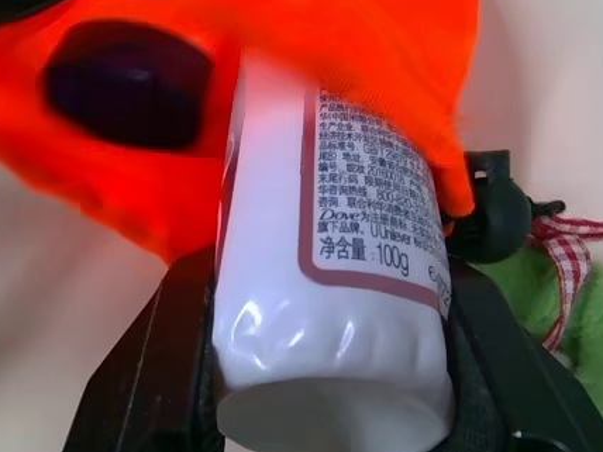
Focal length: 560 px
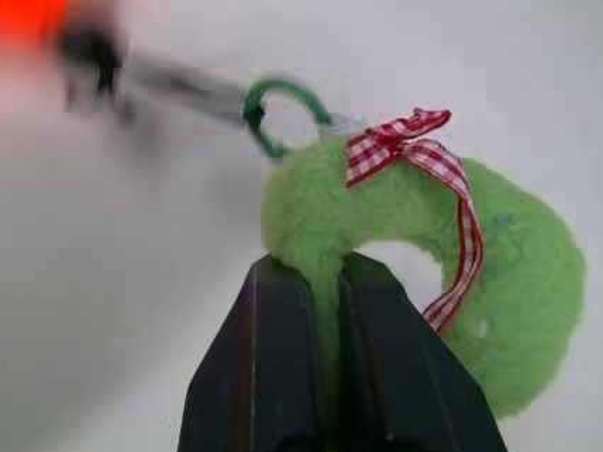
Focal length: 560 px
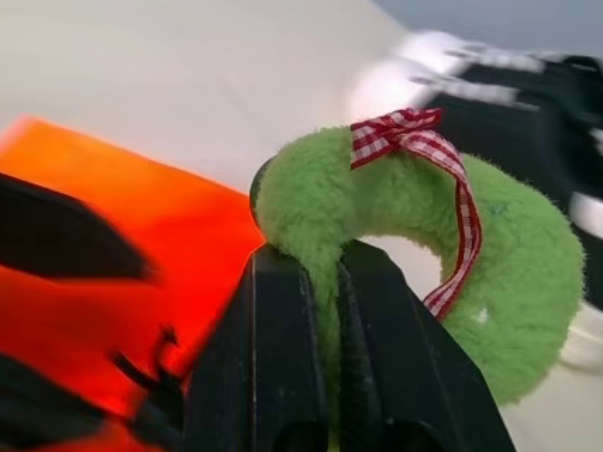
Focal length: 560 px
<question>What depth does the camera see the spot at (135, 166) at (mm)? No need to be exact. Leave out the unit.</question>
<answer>270</answer>
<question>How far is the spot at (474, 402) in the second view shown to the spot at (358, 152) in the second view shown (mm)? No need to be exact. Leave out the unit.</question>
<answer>44</answer>
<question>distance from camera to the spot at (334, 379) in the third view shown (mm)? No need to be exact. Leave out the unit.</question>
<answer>79</answer>
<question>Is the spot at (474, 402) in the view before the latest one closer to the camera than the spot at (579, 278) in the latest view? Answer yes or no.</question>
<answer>yes</answer>
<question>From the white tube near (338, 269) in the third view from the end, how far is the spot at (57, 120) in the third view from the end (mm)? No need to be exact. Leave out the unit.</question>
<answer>85</answer>
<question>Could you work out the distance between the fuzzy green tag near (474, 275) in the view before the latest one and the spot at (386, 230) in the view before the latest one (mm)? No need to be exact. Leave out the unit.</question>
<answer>16</answer>
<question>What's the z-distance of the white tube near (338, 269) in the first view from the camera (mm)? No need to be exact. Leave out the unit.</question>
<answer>64</answer>
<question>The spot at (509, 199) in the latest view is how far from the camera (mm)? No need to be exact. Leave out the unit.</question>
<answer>96</answer>
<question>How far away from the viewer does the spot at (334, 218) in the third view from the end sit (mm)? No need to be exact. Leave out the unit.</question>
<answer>68</answer>
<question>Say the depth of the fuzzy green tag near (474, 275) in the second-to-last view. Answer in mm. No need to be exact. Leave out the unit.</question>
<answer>93</answer>
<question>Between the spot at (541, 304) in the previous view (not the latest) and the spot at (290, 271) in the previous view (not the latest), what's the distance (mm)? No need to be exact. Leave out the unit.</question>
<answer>41</answer>
